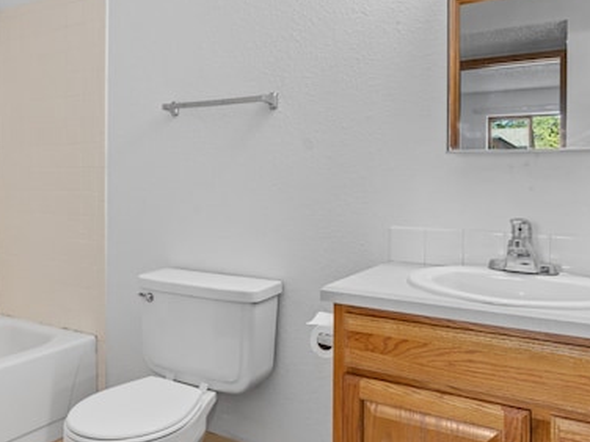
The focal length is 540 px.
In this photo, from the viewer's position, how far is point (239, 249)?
2.01 metres

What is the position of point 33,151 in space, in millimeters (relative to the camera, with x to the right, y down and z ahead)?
(-1275, -341, 2543)

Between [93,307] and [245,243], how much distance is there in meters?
0.88

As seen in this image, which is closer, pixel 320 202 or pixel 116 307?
pixel 320 202

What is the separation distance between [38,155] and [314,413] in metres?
1.75

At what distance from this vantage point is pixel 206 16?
6.67 feet

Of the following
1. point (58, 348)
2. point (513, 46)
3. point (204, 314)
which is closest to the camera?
point (513, 46)

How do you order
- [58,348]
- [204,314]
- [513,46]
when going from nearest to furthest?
[513,46], [204,314], [58,348]

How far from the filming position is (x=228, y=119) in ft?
6.60

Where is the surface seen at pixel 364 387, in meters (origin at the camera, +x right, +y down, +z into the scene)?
(0.16, 0.39, 1.31)

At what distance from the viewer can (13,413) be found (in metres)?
2.05

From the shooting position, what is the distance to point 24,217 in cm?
258

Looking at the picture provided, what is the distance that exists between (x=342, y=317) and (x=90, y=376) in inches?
60.1

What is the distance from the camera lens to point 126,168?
2265 mm

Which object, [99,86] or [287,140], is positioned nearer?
[287,140]

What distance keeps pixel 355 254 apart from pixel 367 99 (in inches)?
19.9

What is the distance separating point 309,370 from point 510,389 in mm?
860

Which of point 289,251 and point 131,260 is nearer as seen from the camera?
point 289,251

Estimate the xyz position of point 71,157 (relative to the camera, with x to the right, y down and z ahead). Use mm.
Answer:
(-1032, -293, 2418)

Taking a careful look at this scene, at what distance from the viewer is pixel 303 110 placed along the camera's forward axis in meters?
1.86

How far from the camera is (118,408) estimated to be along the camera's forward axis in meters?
1.61

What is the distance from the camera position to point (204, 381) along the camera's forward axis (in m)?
1.87

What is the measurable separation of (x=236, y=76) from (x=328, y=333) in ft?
3.32
